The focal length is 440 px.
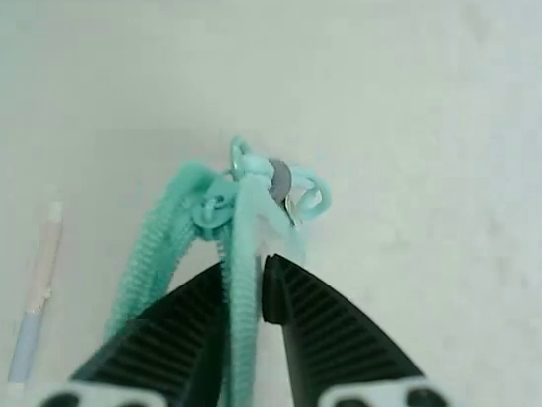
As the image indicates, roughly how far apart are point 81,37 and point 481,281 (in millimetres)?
325

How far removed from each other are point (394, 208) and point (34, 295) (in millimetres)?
260

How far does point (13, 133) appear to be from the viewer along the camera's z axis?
340 millimetres

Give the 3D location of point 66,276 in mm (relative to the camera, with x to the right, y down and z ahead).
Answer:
(-146, 52, 322)

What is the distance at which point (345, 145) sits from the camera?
29.0 centimetres

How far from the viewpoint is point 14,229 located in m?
0.334

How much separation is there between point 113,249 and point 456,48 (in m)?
0.266

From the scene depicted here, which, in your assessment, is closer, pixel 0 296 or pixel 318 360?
pixel 318 360

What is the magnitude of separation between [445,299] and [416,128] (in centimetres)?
10.7

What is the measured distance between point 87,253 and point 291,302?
0.245 m

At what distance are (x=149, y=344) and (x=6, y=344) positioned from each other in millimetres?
293

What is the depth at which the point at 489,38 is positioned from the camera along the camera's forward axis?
277 millimetres

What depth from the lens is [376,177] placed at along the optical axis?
0.935 feet

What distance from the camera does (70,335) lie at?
0.317 metres

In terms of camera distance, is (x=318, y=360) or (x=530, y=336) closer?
(x=318, y=360)

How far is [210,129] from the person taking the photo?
309 millimetres

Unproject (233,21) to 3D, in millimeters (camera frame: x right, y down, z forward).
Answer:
(-26, -128, 311)

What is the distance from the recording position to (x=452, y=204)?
0.274 metres

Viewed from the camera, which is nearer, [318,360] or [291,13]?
[318,360]

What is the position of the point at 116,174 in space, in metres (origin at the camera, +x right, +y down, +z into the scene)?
(-0.110, -0.021, 0.321)

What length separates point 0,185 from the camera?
33.9 centimetres
